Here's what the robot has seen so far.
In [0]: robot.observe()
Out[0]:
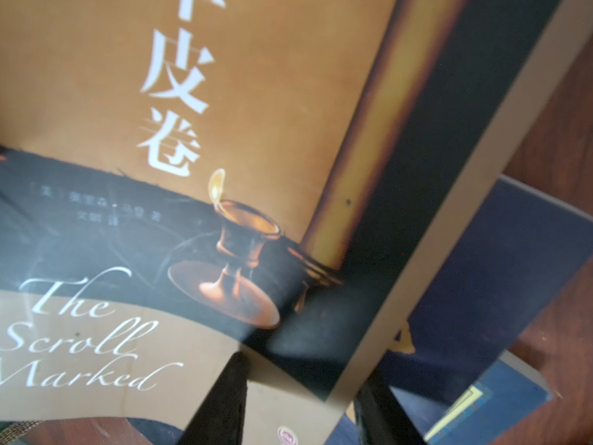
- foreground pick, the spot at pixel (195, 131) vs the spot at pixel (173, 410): The spot at pixel (195, 131)
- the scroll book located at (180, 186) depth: 0.072 meters
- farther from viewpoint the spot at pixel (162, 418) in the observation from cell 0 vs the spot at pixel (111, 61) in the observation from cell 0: The spot at pixel (162, 418) in the observation from cell 0
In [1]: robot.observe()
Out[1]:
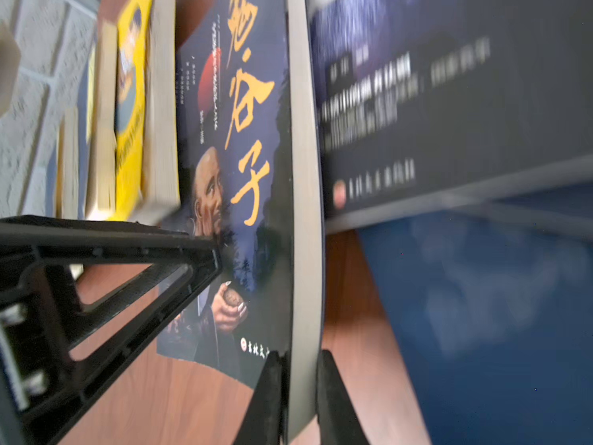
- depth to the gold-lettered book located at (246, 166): 0.142 meters
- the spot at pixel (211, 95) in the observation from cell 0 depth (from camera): 0.064 meters
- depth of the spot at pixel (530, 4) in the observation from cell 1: 0.070 meters
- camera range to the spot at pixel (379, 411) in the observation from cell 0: 0.067 meters
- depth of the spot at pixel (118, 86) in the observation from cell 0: 0.062 meters
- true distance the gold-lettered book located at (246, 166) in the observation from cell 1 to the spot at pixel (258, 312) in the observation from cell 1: 0.070 meters
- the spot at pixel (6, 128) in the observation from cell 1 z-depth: 0.412 meters
